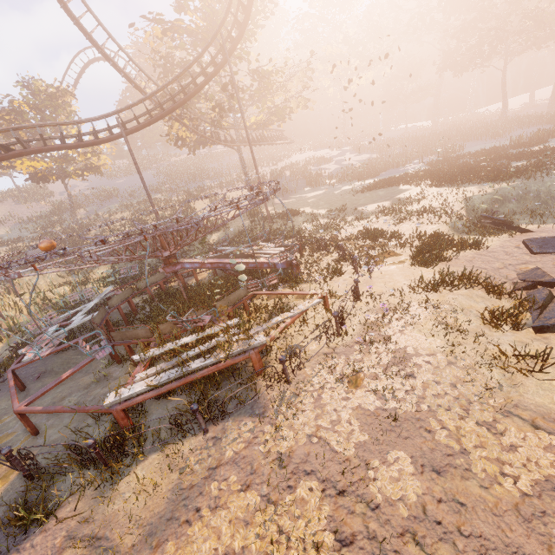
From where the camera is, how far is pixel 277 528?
3.84 meters

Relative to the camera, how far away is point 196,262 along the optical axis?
11227 millimetres

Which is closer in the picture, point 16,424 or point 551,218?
point 16,424

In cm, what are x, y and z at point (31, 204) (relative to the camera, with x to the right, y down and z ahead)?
(-4253, -1268, 4800)

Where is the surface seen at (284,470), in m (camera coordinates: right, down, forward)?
(0.11, 3.16, 4.55)

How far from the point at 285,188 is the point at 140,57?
190 ft

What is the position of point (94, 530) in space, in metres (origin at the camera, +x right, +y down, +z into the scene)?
(-2.92, 4.02, 4.42)

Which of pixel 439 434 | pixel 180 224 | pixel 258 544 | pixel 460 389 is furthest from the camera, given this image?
pixel 180 224

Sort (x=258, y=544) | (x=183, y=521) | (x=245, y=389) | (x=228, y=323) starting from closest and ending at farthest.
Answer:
(x=258, y=544)
(x=183, y=521)
(x=245, y=389)
(x=228, y=323)

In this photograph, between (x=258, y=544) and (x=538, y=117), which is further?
(x=538, y=117)

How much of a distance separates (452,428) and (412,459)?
960mm

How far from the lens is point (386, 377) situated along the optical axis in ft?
18.8

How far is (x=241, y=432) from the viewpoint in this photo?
5426 millimetres

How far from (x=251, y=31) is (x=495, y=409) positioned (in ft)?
100

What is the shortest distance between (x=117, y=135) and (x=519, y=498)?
2237 cm

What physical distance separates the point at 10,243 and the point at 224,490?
148ft

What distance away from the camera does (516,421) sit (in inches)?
184

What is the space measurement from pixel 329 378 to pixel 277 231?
46.0ft

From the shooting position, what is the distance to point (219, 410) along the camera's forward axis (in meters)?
5.67

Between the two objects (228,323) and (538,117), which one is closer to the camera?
(228,323)

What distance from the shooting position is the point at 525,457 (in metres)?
4.12

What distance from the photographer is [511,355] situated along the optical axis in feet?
19.2

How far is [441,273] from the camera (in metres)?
8.69
